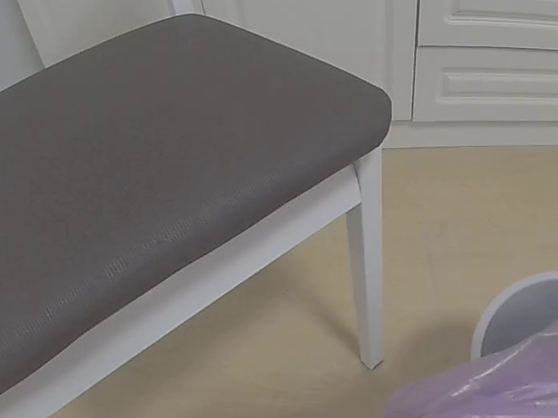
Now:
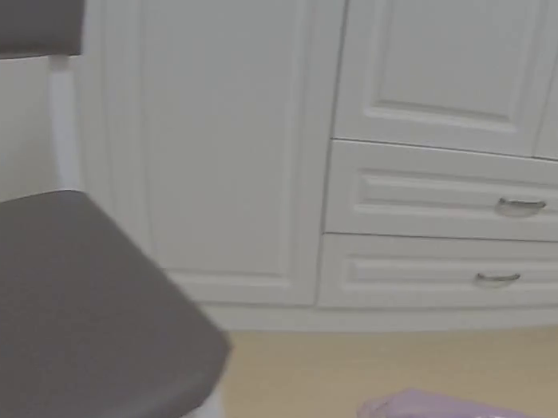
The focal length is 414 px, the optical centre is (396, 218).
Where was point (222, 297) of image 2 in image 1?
hidden
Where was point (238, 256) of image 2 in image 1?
hidden
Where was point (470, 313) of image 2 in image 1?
[557, 129]
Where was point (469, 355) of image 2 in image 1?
[557, 168]
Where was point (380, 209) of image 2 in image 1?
[472, 21]
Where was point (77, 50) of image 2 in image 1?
out of view
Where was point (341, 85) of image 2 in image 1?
out of view
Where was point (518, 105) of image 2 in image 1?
out of view
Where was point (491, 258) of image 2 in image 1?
out of view
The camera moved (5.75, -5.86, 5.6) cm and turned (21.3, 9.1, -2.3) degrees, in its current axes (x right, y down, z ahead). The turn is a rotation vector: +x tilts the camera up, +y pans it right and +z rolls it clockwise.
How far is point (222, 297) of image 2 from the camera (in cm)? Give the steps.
Same point in image 1: hidden, so can't triangulate
Estimated depth ≈ 81.5 cm
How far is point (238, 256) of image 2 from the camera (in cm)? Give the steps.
Same point in image 1: hidden, so can't triangulate
Estimated depth ≈ 78.0 cm
